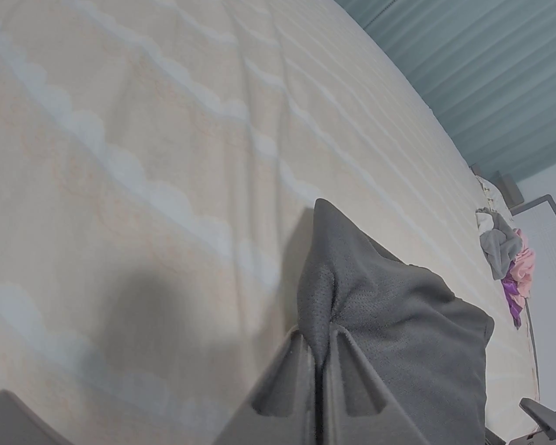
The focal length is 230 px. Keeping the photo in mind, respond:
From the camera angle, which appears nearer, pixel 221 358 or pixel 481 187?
pixel 221 358

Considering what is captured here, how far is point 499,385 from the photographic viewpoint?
25.5cm

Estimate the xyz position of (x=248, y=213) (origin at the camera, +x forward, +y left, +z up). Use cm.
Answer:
(12.5, 1.6, 0.5)

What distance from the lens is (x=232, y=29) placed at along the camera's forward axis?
187mm

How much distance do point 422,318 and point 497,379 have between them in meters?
0.394

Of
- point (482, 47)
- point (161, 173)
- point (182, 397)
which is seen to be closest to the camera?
point (182, 397)

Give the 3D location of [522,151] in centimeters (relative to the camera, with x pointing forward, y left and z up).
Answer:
(102.5, -179.8, 53.2)

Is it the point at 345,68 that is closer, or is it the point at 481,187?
the point at 345,68

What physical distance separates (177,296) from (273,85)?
18.3 cm

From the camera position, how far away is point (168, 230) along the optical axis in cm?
9.9

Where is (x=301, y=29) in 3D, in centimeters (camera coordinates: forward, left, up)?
(30.5, -2.6, 32.3)

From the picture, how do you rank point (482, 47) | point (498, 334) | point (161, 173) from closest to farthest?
1. point (161, 173)
2. point (498, 334)
3. point (482, 47)

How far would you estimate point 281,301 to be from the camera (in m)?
0.116

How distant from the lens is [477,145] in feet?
3.932

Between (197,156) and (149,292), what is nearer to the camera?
(149,292)

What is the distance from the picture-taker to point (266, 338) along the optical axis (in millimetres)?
104

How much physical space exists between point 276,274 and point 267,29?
289 mm

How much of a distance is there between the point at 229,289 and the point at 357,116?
269 mm

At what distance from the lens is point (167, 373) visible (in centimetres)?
7.3

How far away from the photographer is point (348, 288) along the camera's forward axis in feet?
0.372

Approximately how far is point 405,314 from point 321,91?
0.246 m

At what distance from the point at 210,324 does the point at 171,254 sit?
3.4 cm

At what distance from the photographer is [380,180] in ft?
0.769
